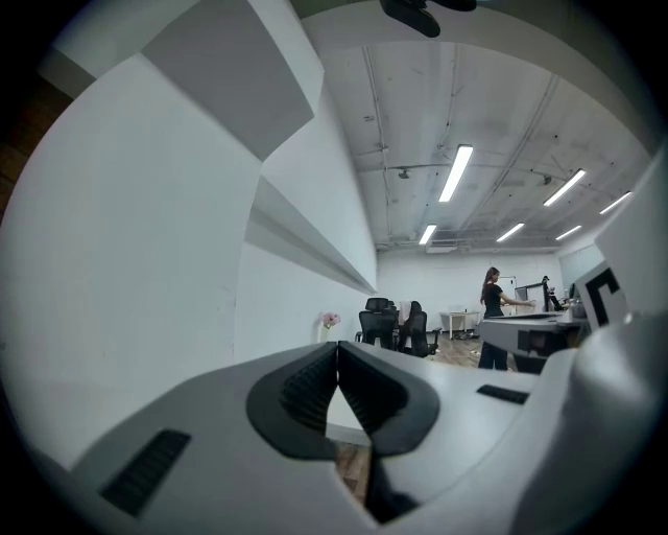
Query: Depth ordering question: the spot at pixel (383, 284) in front of the spot at pixel (398, 209) relative to the camera? Yes or no?
Result: No.
Query: Depth ordering question: the spot at pixel (234, 272) in front of the spot at pixel (379, 188) relative to the camera? Yes or no?
Result: Yes.
Query: Depth ordering question: the spot at pixel (415, 283) in front of the spot at pixel (326, 289) relative to the camera? Yes or no?
Result: No.
